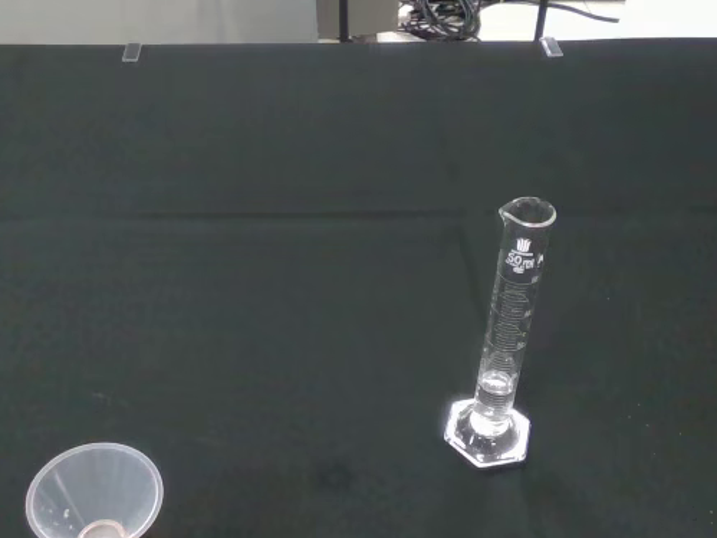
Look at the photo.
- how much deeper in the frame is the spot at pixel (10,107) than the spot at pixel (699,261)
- 14.0 centimeters
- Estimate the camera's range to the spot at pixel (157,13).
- 208.7 centimeters
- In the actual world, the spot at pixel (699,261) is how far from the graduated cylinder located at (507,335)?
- 31.3 centimeters
